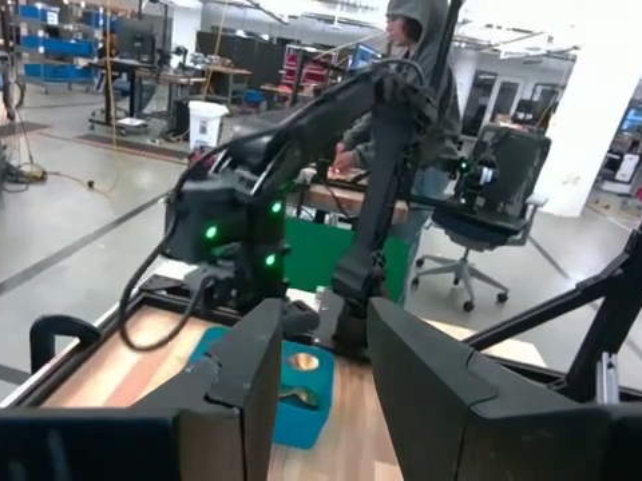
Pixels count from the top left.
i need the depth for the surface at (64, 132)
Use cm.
524.5 cm
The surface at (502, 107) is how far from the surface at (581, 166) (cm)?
106.9 cm
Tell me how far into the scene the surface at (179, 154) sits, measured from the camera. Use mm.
5355 mm
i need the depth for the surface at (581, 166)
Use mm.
4871 mm
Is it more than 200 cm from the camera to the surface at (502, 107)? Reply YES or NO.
YES
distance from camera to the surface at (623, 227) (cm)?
543.0 cm
